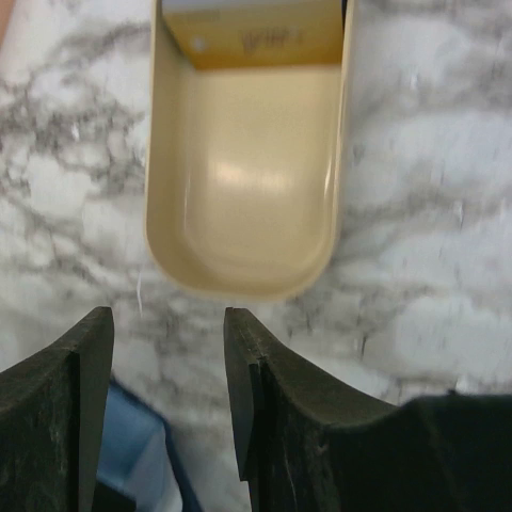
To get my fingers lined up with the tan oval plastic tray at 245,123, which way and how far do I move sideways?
Right 4.1 cm.
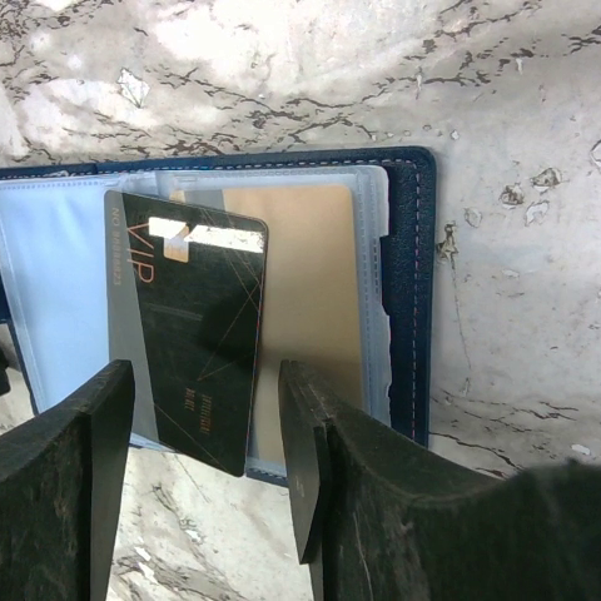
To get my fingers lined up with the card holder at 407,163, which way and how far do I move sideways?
Right 4.7 cm.
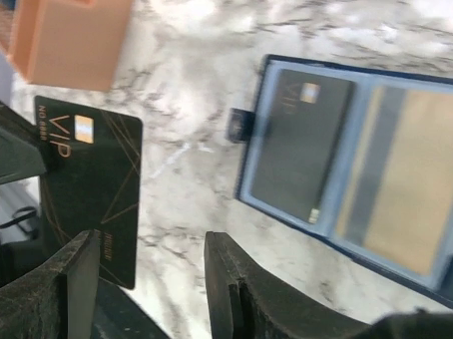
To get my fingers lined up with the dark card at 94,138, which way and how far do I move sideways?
Left 2.5 cm.
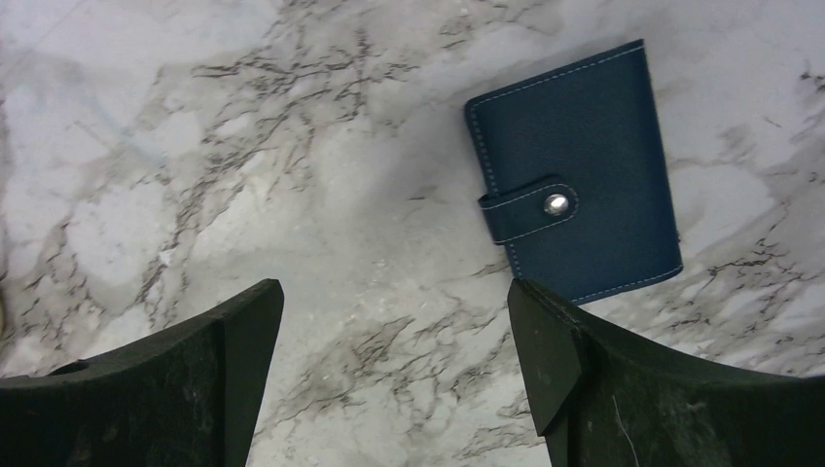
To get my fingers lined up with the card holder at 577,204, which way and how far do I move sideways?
Right 7.6 cm.
